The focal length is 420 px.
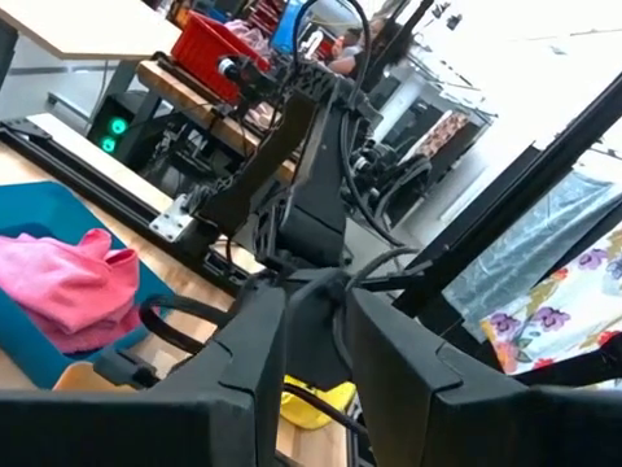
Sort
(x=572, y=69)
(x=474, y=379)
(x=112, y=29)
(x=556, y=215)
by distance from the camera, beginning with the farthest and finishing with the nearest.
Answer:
(x=572, y=69) > (x=556, y=215) > (x=112, y=29) > (x=474, y=379)

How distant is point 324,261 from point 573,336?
8.358ft

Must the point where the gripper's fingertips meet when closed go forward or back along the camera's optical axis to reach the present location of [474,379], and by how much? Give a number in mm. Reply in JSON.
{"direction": "back", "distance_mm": 46}

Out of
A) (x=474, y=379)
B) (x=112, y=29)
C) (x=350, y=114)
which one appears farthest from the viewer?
(x=112, y=29)

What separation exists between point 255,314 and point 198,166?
2699mm

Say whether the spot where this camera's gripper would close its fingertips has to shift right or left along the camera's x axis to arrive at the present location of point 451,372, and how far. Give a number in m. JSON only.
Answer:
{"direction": "right", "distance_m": 0.019}

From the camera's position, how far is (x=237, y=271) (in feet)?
2.56

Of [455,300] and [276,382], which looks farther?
[455,300]

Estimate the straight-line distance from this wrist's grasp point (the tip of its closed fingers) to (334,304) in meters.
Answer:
0.17

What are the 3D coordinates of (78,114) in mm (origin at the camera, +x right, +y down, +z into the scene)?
(-1659, -846, 2874)

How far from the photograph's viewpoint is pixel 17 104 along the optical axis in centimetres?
248.5

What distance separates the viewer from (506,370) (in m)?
2.62

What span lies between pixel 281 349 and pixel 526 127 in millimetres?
5631

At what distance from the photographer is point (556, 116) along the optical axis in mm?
4808

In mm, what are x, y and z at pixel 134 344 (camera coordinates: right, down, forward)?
(-221, 138, 507)

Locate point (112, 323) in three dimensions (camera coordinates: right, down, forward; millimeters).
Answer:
(-239, 108, 486)

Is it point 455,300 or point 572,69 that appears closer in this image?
point 455,300

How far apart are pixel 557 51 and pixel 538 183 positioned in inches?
204.56

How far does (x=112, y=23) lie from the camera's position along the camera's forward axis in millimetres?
1799

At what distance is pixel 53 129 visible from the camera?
0.79 m

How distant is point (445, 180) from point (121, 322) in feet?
17.65

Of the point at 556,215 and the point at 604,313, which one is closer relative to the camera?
the point at 604,313

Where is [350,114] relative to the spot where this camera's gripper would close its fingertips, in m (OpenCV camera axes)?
(0.039, -0.147, 0.345)

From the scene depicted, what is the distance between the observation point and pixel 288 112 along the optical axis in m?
0.55

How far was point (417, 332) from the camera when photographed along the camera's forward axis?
80 mm

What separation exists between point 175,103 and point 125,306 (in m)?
1.36

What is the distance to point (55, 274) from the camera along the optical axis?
0.44 m
